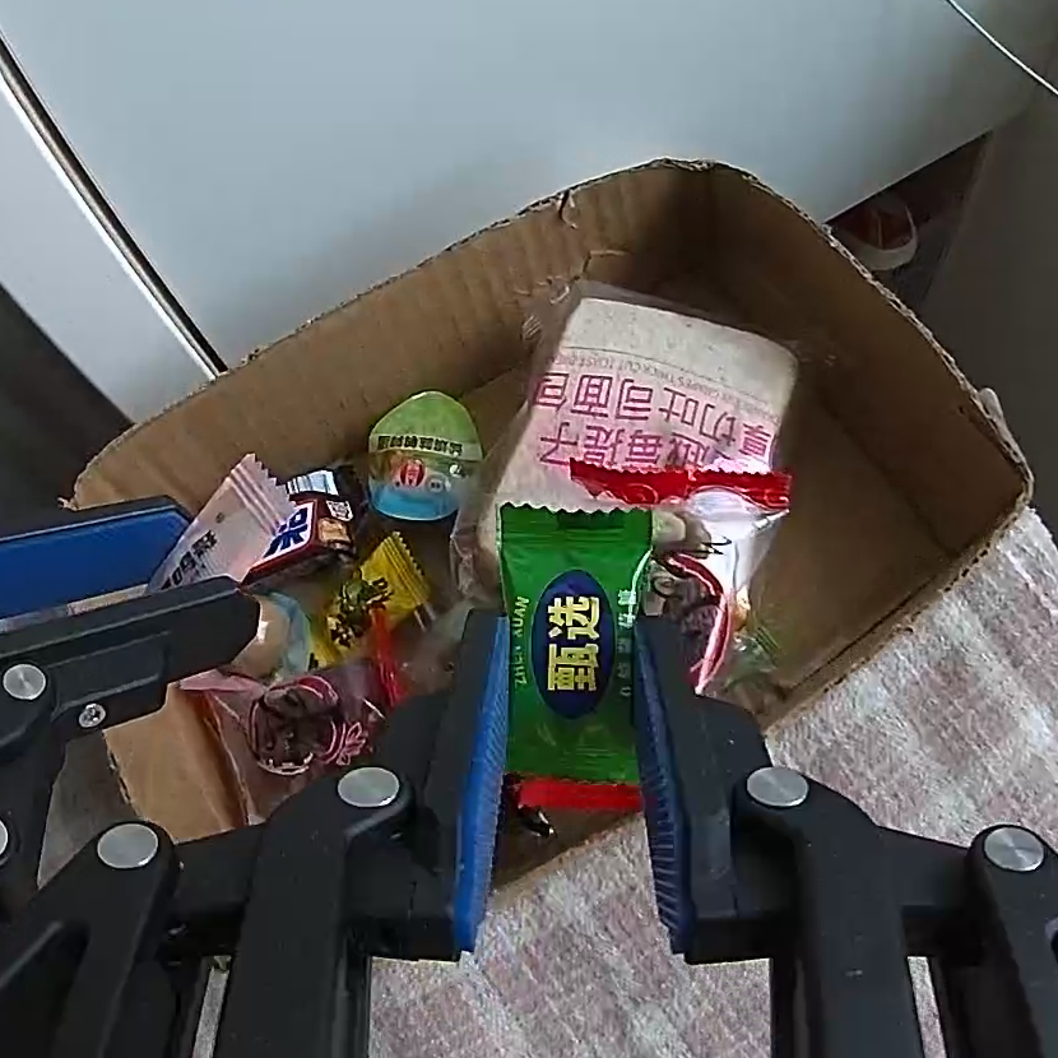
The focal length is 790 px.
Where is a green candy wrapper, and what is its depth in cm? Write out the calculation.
Position in the image: (566, 567)
Opposite edges: (566, 778), (575, 513)
Span in pixels = √((575 − 566)² + (778 − 513)²) = 265 px
Physical span ≈ 4.3 cm
Depth = focal length × physical span ÷ span in pixels = 790 × 4.3 ÷ 265 = 12.8 cm
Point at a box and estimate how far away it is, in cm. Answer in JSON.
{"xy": [906, 476], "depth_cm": 24.7}
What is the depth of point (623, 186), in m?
0.264
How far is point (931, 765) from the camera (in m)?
0.212
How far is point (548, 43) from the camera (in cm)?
26.9
